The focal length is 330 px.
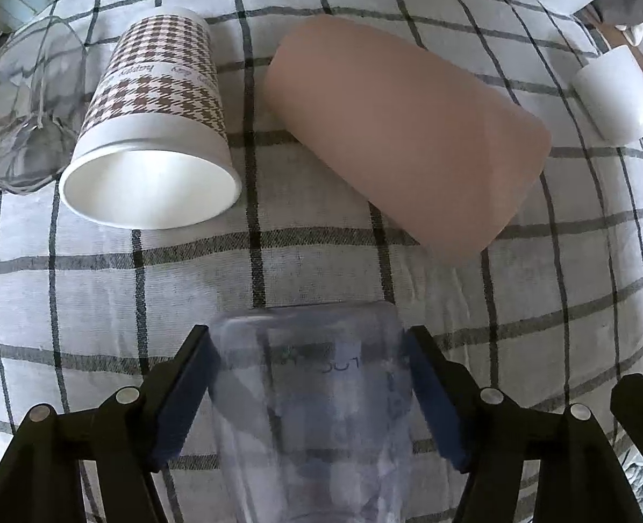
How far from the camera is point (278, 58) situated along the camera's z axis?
0.366 feet

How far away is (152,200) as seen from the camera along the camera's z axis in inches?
5.23

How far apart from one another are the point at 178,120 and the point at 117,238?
0.281 feet

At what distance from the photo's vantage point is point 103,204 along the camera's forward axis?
0.117m

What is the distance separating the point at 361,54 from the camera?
0.103 m

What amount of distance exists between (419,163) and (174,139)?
3.13 inches

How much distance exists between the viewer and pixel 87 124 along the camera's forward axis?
88 millimetres

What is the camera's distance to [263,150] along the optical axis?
15.7 cm

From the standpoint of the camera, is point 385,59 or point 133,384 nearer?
point 385,59

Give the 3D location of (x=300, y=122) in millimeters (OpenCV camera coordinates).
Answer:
(-8, -55, 123)

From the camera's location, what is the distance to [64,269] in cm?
14.1

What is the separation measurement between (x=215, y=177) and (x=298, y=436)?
0.094 meters

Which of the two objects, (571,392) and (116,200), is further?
(571,392)

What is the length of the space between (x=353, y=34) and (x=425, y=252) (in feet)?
0.343

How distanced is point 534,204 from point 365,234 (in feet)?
0.359

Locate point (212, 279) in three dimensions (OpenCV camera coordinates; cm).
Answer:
(-5.1, 0.9, 14.8)

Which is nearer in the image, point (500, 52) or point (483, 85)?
point (483, 85)

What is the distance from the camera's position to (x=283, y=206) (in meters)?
0.154

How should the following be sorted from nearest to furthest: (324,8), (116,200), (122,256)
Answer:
(116,200)
(122,256)
(324,8)

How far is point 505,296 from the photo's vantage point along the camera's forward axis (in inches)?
6.20

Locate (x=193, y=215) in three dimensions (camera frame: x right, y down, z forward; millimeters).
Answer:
(-59, -21, 143)

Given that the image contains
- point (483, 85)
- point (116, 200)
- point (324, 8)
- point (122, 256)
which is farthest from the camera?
point (324, 8)

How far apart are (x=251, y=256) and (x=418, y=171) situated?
0.084 metres
